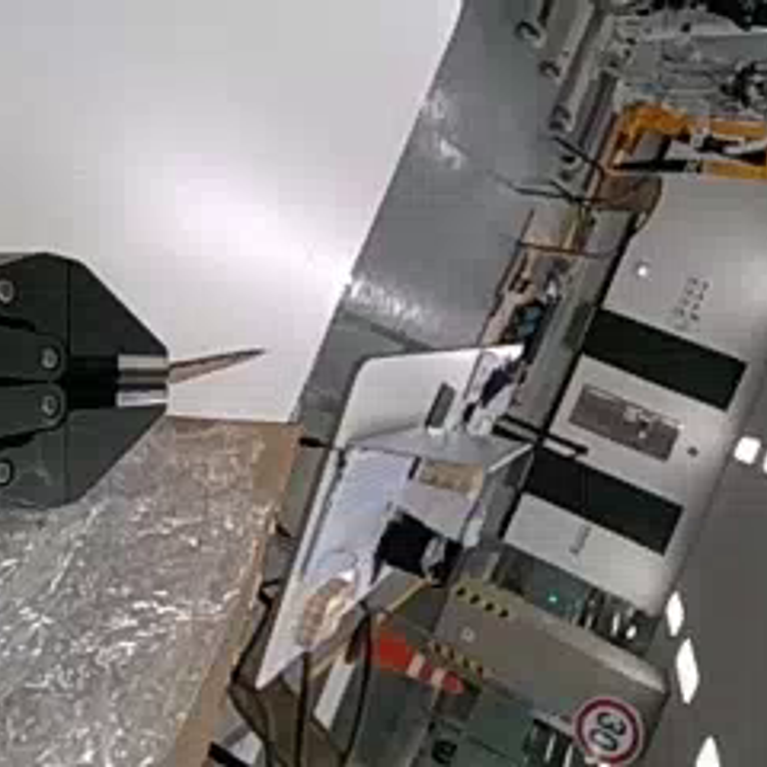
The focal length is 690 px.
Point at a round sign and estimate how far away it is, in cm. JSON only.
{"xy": [596, 727], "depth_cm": 462.1}
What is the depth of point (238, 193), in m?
0.456
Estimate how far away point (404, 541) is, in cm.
154.7
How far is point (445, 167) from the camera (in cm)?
312.3
